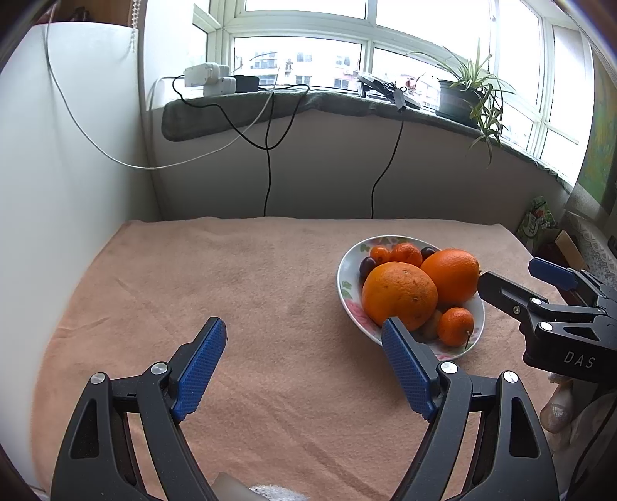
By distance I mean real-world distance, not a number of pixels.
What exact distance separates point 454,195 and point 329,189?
0.35 meters

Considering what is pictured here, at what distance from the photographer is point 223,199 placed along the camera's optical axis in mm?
485

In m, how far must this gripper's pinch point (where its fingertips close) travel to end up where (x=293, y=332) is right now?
0.10

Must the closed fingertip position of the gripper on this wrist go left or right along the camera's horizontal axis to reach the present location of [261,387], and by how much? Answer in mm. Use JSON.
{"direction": "left", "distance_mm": 35}

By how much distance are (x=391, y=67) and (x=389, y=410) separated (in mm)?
1376

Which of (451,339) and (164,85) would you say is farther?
(164,85)

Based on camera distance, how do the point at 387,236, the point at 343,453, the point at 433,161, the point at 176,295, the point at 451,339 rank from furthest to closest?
the point at 433,161 → the point at 387,236 → the point at 176,295 → the point at 451,339 → the point at 343,453

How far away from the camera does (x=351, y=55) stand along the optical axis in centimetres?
86.7

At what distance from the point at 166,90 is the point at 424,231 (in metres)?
0.62

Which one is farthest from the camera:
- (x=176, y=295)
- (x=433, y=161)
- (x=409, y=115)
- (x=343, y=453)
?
(x=433, y=161)

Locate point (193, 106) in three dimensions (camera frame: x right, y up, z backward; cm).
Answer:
(-21.0, 28.4, -34.8)

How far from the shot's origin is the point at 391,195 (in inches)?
19.97

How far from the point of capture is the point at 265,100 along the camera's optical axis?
369mm

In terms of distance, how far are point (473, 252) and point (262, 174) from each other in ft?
1.40

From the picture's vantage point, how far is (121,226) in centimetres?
33.4

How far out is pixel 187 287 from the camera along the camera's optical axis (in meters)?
0.25

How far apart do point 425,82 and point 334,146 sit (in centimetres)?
103.5

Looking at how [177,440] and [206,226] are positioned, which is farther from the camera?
[206,226]

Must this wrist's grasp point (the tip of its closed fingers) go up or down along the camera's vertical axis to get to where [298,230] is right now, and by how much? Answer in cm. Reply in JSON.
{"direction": "up", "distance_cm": 7.3}

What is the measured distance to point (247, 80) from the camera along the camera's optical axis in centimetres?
39.2

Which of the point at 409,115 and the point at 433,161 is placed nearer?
the point at 409,115

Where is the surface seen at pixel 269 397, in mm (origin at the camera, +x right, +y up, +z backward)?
(-28, -116, -168)

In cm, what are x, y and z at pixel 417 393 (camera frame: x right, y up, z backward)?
(4.0, -4.8, -6.6)

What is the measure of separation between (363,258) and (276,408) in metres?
0.19

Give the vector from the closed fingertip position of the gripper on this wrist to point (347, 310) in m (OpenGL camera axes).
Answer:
(0.039, -0.013, -0.076)

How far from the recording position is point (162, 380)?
0.06 meters

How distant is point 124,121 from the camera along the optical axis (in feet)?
0.95
